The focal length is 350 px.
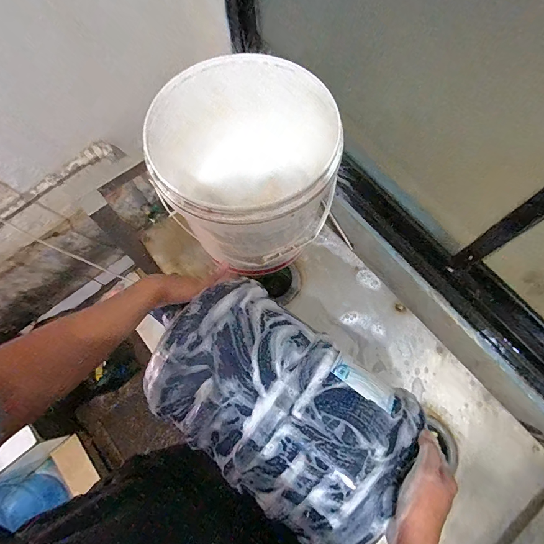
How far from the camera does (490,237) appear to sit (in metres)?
0.566

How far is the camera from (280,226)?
0.547m

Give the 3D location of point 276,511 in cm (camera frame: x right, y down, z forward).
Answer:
(0.6, 30.2, 43.6)

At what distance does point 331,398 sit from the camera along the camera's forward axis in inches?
17.80

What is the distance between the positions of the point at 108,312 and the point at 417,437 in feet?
1.416

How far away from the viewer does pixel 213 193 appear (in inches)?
30.69

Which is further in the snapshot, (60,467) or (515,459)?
(60,467)

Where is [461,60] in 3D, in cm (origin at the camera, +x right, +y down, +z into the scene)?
(34.6, -38.6, 63.0)

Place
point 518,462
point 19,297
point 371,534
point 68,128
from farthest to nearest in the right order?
1. point 19,297
2. point 68,128
3. point 518,462
4. point 371,534

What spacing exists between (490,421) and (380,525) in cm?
40.0

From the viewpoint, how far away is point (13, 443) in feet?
3.389

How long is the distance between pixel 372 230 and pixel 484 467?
0.525m

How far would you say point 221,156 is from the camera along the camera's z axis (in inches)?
28.55

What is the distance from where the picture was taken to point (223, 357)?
1.519 ft

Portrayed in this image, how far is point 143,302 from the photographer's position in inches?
19.41

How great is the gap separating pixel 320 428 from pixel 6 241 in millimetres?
1103

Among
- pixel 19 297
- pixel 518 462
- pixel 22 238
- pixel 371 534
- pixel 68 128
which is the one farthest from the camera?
pixel 19 297

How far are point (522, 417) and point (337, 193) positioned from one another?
64.1cm

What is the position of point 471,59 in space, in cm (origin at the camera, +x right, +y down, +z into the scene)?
(35.7, -38.1, 61.9)

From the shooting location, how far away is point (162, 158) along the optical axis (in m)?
0.690

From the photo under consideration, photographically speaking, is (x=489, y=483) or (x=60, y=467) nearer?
(x=489, y=483)

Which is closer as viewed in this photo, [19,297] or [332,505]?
[332,505]

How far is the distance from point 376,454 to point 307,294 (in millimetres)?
412
